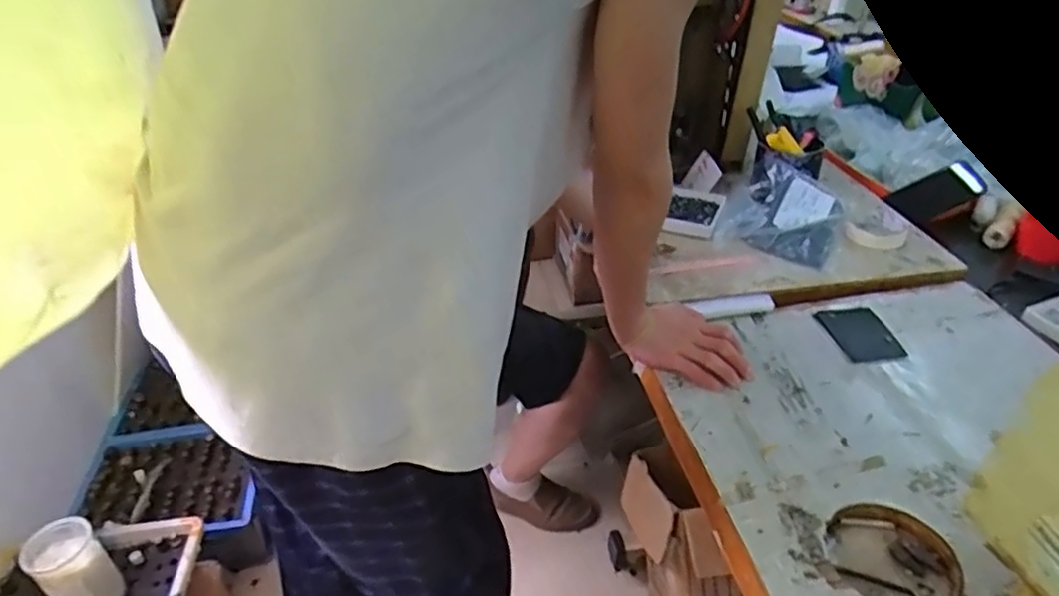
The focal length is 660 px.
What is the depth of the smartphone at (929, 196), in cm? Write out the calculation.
Edge pixels: (899, 212), (978, 174)
Physical size across the line of sight ≈ 15.5 cm
Size in pixels = √((978 - 899)² + (212 - 174)²) = 88 px
Distance from the camera = focal length · physical size / size in pixels = 660 · 15.5 / 88 = 116.2 cm
